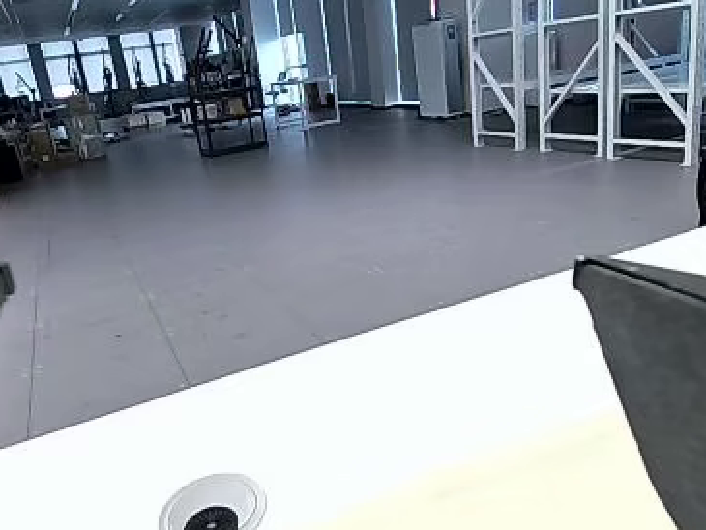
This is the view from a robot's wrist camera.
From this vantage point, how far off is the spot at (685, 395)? 0.071 m
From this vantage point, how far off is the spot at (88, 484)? 0.360 m
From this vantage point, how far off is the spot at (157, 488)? 0.352 m
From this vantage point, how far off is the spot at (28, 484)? 0.365 m
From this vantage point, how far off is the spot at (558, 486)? 0.322 m
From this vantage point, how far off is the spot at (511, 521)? 0.304 m
